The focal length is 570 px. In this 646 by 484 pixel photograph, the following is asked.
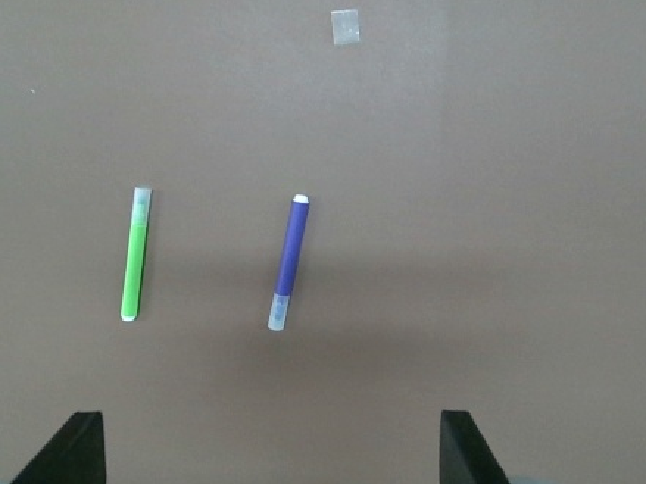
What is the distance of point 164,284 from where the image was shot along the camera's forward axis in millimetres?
561

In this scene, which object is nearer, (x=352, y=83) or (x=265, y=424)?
(x=352, y=83)

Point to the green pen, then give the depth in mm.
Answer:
[134,255], 548 mm

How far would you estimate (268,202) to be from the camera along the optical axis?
54.2 centimetres

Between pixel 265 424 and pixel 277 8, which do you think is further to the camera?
pixel 265 424

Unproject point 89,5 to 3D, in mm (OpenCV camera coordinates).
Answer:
(-220, -222, 516)

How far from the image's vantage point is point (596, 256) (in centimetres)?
53.7

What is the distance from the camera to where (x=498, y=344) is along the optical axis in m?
0.557

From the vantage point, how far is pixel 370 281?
0.551m

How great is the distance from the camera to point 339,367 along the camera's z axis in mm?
568

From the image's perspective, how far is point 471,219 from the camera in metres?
0.537

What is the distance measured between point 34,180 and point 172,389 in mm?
248

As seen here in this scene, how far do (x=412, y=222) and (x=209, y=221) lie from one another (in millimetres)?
194

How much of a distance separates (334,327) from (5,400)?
35.2 cm

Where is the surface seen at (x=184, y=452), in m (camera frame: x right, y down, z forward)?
(-0.142, 0.214, 0.591)

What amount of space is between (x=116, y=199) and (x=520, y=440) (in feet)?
1.506

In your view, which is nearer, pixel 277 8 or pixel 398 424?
pixel 277 8

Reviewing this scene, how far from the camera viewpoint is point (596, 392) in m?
0.560

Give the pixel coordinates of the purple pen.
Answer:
(292, 262)
